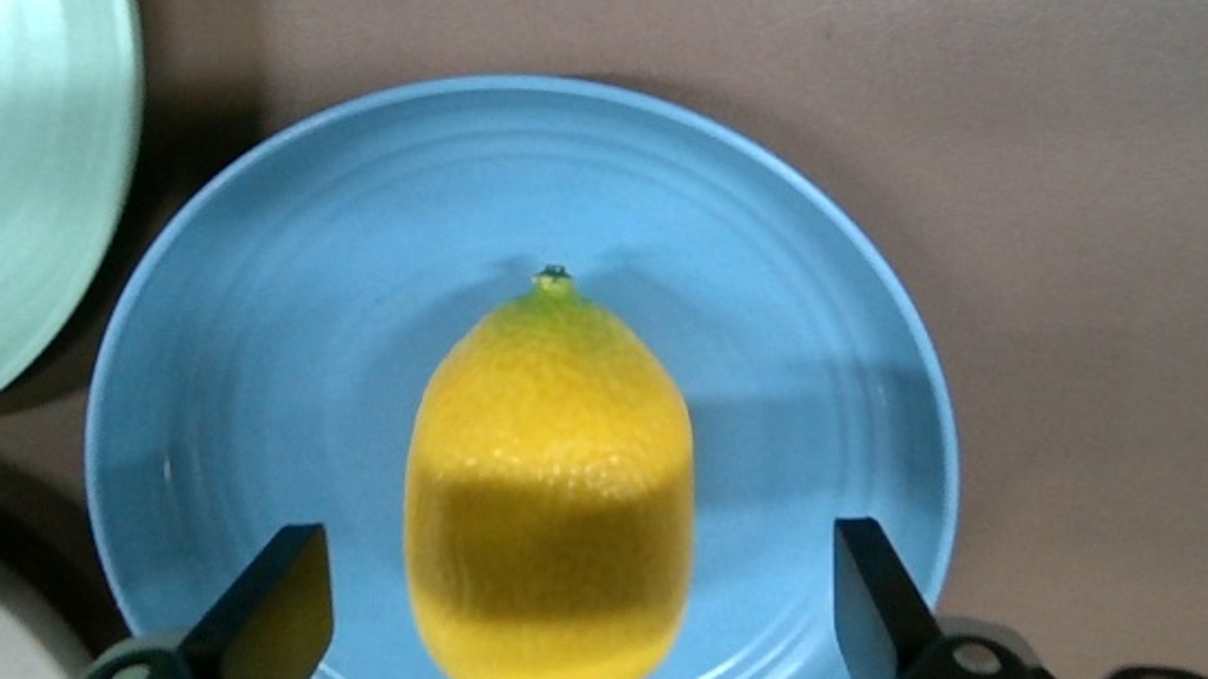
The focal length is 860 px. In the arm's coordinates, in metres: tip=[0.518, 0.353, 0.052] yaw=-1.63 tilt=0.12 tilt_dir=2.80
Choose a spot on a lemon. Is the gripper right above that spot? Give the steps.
Lemon: at (549, 481)
Spot straight below the gripper: (583, 531)
Gap right in the image ≈ -0.005 m
Gap up in the image ≈ 0.016 m
Image right, in the arm's axes = (cos(yaw), sin(yaw)) = (cos(-1.63), sin(-1.63)) = (-0.059, -0.998)
Image up, in the arm's axes = (-sin(yaw), cos(yaw)) = (0.998, -0.059)
Move = gap right * image right + gap up * image up = -0.005 * (-0.059, -0.998) + 0.016 * (0.998, -0.059) = (0.016, 0.004) m
Target = tip + move = (0.518, 0.353) + (0.016, 0.004) = (0.534, 0.357) m
Distance to move = sqrt(0.016^2 + 0.004^2) = 0.016 m
Lined up (within 0.02 m)? 0.016 < 0.02, so yes
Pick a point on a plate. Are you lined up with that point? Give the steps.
Plate: at (284, 326)
Spot straight below the gripper: (583, 531)
Gap right in the image ≈ -0.072 m
Gap up in the image ≈ 0.028 m
Image right, in the arm's axes = (cos(yaw), sin(yaw)) = (cos(-1.63), sin(-1.63)) = (-0.059, -0.998)
Image up, in the arm's axes = (-sin(yaw), cos(yaw)) = (0.998, -0.059)
Move = gap right * image right + gap up * image up = -0.072 * (-0.059, -0.998) + 0.028 * (0.998, -0.059) = (0.032, 0.070) m
Target = tip + move = (0.518, 0.353) + (0.032, 0.070) = (0.550, 0.423) m
Distance to move = sqrt(0.032^2 + 0.070^2) = 0.077 m
Lined up (within 0.02 m)? 0.077 >= 0.02, so no
